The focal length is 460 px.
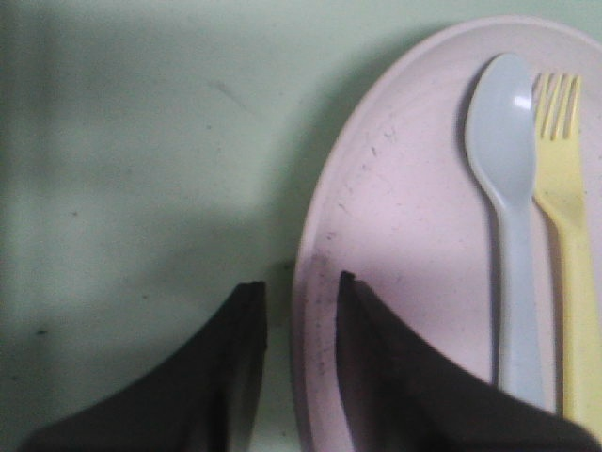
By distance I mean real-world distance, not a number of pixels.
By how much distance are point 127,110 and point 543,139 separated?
15.4cm

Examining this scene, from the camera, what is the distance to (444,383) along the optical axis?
7.2 cm

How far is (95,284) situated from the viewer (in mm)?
118

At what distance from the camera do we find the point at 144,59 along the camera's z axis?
0.129 m

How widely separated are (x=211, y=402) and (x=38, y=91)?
0.090m

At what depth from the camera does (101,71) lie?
0.407 ft

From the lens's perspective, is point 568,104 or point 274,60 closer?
point 274,60

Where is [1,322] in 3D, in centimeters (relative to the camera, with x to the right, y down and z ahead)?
(-6.7, 2.6, 10.4)

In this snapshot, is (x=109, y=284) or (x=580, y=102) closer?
(x=109, y=284)

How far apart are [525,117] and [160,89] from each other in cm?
13.2

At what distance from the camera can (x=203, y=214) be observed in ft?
0.435

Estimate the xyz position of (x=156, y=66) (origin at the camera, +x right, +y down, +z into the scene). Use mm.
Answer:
(-41, -39, 131)

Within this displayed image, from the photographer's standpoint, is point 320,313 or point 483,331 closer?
point 320,313

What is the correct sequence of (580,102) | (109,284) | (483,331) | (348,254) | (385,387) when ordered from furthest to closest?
(580,102)
(483,331)
(348,254)
(109,284)
(385,387)

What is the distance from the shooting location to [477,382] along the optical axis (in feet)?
0.239

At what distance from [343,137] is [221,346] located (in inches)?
2.90

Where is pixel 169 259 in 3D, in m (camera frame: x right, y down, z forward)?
(-0.036, 0.015, 0.127)

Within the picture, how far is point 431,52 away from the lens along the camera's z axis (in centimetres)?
15.3

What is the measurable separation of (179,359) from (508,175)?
0.138 m

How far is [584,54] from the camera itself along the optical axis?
18.4 centimetres

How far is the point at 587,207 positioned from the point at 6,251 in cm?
21.1

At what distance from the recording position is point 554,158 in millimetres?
184

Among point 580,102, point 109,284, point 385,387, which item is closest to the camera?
point 385,387
